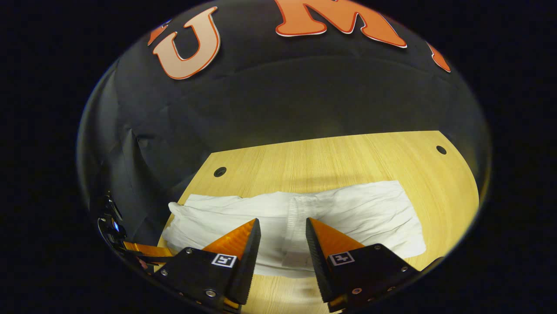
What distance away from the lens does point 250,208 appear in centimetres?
30.8

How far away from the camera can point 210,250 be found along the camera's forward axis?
0.234 ft

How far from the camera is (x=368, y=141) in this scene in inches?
16.47

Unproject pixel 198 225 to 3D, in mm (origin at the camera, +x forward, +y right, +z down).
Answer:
(289, -217, 196)

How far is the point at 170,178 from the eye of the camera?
0.566m

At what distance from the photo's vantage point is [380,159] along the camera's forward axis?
344 mm

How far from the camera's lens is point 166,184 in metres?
0.578

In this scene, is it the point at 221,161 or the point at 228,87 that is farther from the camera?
the point at 221,161

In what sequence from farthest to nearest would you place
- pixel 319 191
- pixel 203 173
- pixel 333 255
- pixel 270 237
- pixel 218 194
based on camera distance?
1. pixel 203 173
2. pixel 218 194
3. pixel 319 191
4. pixel 270 237
5. pixel 333 255

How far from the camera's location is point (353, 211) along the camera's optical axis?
8.92 inches

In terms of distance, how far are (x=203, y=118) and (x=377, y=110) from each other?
2.035ft

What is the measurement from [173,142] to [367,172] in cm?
75.4

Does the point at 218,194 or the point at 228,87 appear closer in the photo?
the point at 228,87

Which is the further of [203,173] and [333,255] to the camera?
[203,173]

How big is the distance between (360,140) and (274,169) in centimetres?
32.5

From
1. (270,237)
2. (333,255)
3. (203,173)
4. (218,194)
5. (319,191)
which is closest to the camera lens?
(333,255)

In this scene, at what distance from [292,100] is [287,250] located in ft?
1.381

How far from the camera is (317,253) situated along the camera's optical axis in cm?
7.4

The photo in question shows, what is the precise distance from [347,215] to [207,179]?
0.523 metres

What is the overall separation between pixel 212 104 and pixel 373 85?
0.518 m

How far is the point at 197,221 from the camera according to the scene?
0.298 metres

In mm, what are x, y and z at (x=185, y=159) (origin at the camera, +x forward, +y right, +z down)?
(572, -460, -6)

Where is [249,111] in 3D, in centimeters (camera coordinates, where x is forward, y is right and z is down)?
(42.4, -9.8, -18.2)
